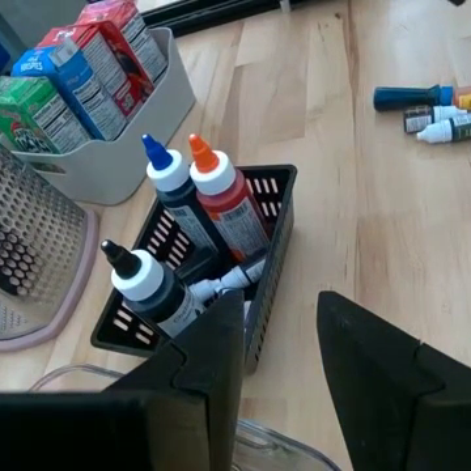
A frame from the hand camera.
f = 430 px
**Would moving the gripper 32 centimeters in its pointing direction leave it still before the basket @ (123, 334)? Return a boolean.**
False

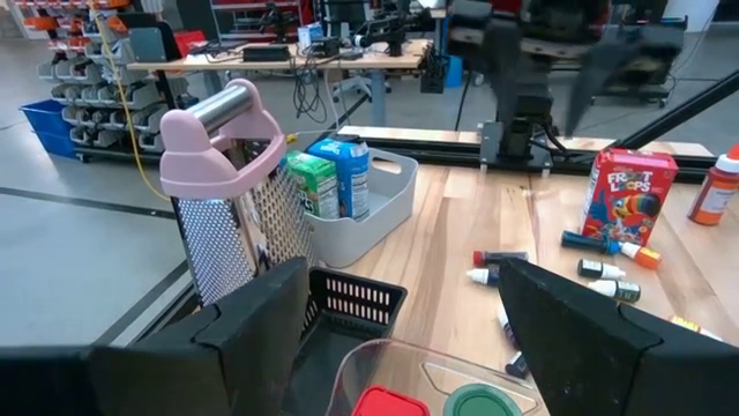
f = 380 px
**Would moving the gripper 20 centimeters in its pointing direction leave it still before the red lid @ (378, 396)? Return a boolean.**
False

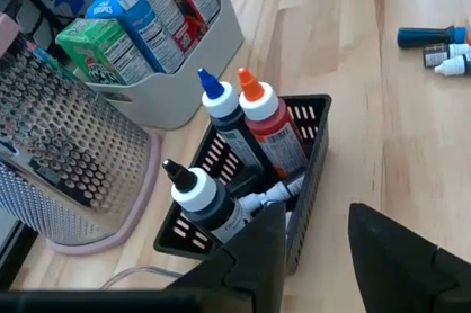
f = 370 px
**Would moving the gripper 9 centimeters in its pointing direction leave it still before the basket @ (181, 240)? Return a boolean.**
True

